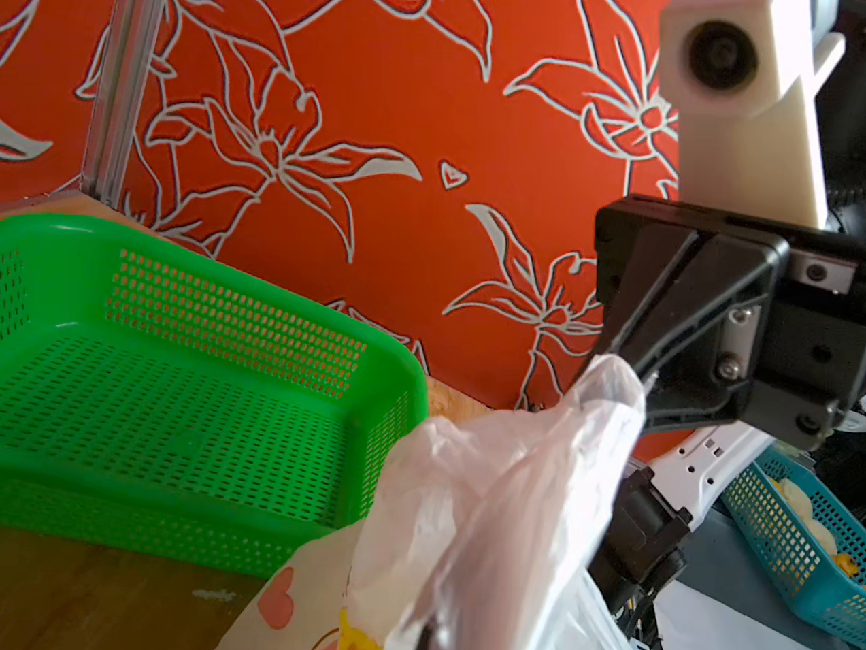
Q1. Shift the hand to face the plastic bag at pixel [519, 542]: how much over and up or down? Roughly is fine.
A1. 6mm to the right and 23mm up.

